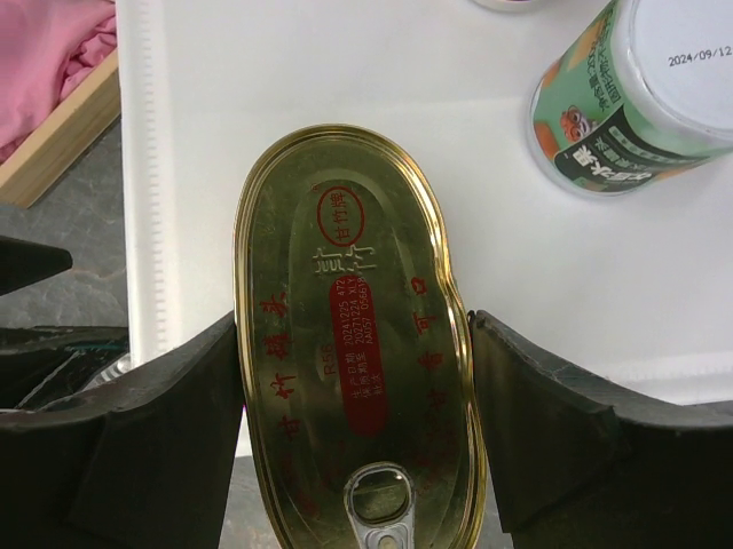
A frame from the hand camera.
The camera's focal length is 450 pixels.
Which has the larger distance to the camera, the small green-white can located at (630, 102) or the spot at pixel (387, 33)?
The spot at pixel (387, 33).

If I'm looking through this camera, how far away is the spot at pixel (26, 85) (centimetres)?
44.0 cm.

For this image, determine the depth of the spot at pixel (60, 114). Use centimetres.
44.0 cm.

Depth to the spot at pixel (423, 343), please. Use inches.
5.1 in.

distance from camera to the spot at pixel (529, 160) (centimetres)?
20.0 cm.

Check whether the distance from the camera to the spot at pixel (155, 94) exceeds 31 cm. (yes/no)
No.

